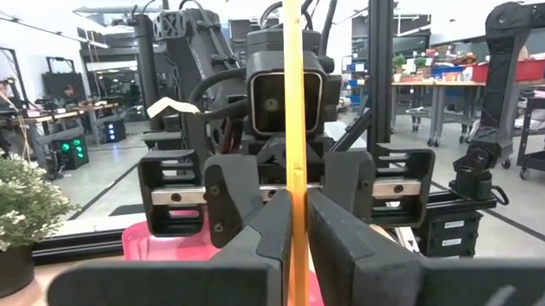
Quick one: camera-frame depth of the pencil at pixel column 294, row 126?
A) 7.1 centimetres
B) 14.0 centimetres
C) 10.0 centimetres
C
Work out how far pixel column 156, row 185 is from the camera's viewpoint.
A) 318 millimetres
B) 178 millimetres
B
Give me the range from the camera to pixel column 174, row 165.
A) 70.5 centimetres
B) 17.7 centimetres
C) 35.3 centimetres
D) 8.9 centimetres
B
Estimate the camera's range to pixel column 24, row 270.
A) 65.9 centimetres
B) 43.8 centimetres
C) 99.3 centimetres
B
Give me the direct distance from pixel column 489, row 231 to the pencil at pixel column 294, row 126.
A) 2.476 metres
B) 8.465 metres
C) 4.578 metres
A
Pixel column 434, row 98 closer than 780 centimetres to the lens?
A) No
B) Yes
B
